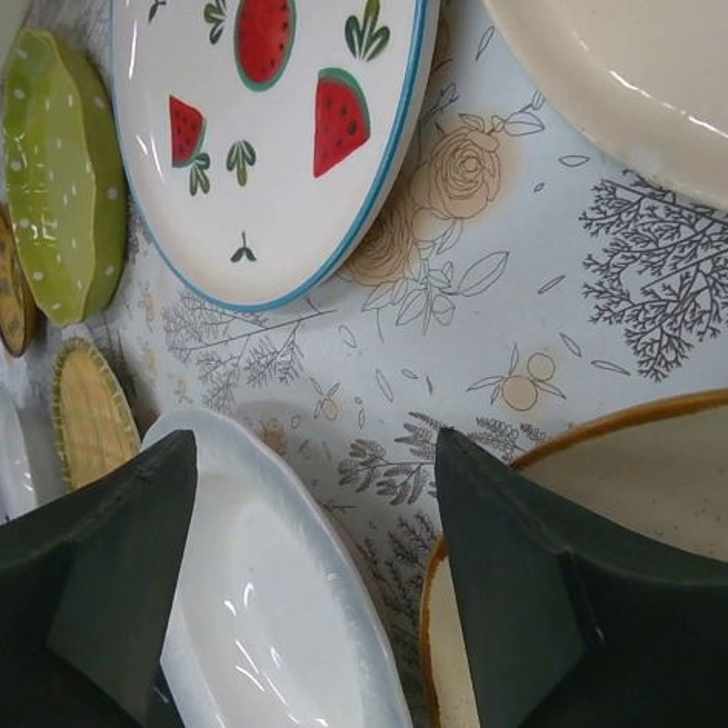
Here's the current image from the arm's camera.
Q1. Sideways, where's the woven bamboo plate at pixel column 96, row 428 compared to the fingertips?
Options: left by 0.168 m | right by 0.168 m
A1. left by 0.168 m

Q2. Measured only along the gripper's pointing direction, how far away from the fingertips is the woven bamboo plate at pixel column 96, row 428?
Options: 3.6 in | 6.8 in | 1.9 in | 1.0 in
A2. 6.8 in

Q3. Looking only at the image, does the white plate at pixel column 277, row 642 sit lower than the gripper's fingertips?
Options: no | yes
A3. yes

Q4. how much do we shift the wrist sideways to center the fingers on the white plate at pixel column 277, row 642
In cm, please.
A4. left by 2.0 cm

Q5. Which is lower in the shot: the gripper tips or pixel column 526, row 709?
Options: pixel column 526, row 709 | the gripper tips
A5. pixel column 526, row 709

